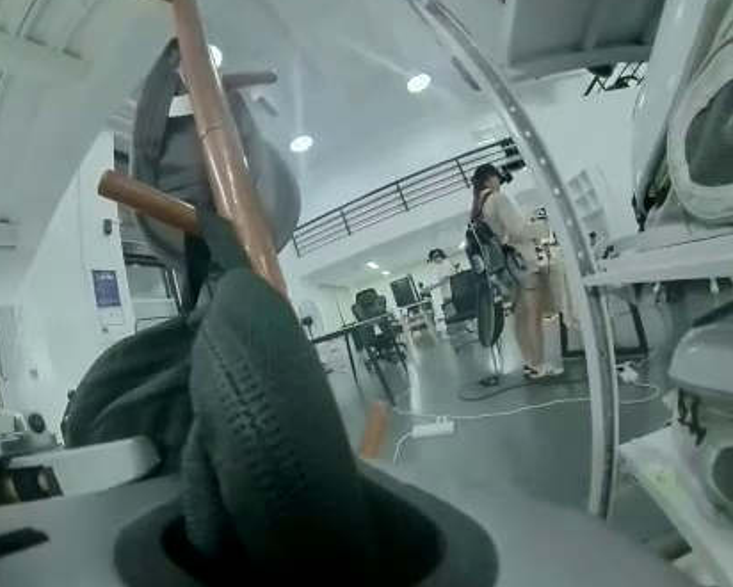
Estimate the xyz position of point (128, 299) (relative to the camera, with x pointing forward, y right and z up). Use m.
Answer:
(2.296, -2.649, -0.002)

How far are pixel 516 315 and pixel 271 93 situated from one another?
4.697m

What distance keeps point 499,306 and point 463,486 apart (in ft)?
3.610

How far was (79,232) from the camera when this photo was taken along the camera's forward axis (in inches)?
73.05

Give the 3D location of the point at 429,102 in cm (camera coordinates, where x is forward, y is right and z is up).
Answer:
(506.2, 141.8, 388.6)

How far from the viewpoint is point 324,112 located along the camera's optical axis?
15.292ft

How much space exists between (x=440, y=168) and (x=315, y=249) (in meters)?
3.094

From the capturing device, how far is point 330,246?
18.430 ft

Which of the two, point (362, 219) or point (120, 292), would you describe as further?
point (362, 219)

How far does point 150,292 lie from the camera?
298.9 centimetres

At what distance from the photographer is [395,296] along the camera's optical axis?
15.037ft

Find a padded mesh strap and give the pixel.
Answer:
[257,429]

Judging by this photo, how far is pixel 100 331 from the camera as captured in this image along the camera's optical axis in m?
1.850

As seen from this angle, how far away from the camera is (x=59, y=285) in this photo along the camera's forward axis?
1538 millimetres

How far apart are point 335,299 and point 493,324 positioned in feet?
13.286

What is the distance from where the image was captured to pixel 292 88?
3.870 m

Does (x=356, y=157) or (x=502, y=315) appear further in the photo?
(x=356, y=157)

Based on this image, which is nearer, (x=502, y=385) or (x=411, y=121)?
(x=502, y=385)
